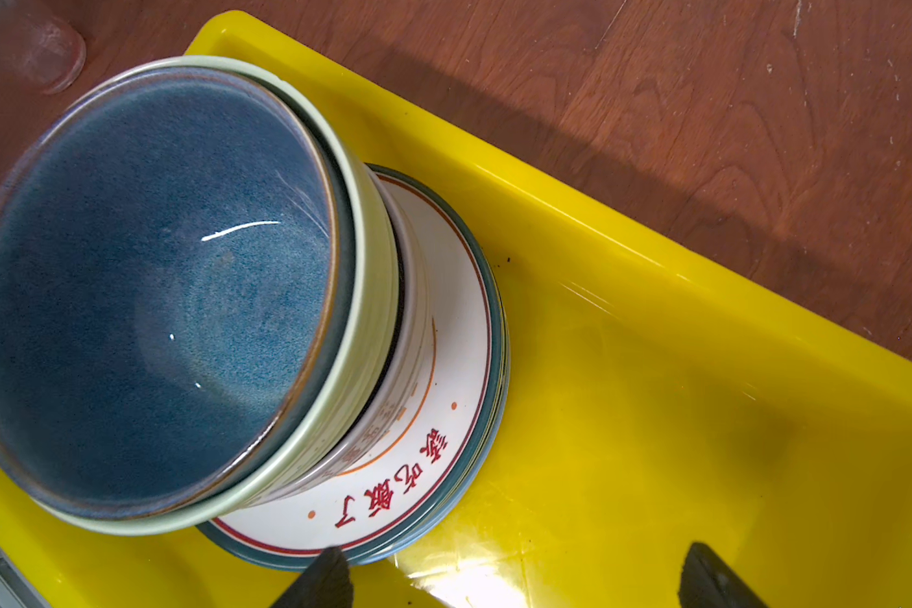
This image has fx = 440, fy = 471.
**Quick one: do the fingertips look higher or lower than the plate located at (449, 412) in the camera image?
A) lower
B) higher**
A) lower

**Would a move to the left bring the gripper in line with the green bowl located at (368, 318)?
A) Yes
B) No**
A) Yes

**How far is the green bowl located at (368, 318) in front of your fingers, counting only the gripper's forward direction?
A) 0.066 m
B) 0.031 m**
A) 0.066 m

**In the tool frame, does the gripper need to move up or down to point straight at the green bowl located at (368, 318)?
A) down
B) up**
B) up

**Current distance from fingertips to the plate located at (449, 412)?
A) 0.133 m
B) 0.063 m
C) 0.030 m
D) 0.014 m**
A) 0.133 m

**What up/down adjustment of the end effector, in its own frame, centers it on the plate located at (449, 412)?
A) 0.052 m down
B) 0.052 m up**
A) 0.052 m down

